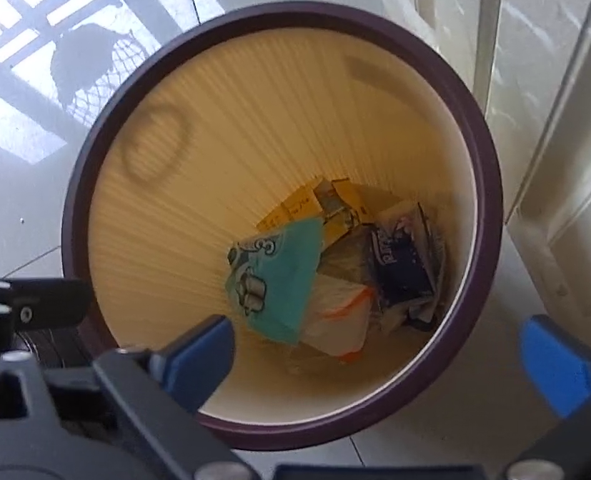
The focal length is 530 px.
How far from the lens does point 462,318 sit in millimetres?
227

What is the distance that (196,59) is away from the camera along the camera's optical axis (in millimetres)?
317

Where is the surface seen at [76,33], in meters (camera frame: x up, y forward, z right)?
(0.294, 0.704, -0.337)

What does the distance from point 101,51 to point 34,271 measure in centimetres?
30.8

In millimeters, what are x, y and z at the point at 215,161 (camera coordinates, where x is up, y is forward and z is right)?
(59, 400, -62)

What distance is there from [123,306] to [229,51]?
0.17 metres

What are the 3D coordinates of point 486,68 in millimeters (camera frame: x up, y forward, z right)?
(98, 278, 107)

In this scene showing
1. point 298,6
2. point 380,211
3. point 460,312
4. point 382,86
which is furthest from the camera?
point 380,211

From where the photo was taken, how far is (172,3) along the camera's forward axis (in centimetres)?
66.3

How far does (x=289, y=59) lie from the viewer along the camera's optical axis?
32.9 cm

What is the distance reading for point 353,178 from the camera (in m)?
0.47

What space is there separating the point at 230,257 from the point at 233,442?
23.5 cm

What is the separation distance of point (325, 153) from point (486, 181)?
0.738 ft

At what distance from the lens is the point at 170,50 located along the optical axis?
306 millimetres

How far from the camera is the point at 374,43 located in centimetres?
28.2

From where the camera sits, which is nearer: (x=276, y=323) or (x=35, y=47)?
(x=276, y=323)

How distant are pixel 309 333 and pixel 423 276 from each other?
0.11 m

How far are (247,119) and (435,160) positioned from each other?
141mm

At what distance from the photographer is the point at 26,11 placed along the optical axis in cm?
76.2

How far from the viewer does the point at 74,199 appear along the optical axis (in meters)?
0.30

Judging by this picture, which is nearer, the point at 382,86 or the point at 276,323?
the point at 382,86

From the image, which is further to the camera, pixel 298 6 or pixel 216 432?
pixel 298 6

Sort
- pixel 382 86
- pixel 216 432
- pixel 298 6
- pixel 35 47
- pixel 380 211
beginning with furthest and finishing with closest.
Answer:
1. pixel 35 47
2. pixel 380 211
3. pixel 382 86
4. pixel 298 6
5. pixel 216 432
